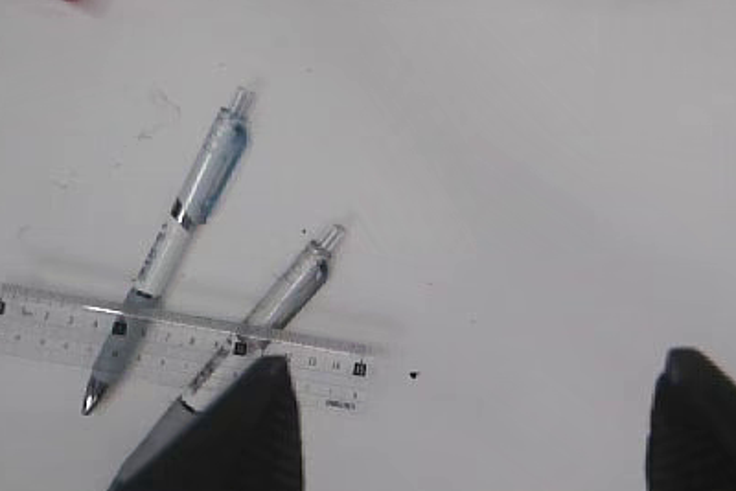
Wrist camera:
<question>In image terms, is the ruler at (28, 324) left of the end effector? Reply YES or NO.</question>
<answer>YES</answer>
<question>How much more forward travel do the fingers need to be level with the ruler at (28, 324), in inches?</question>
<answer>9 in ahead.</answer>
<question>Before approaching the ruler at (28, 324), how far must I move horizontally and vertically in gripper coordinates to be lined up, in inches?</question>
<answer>Move 7 in to the left and 5 in down.</answer>
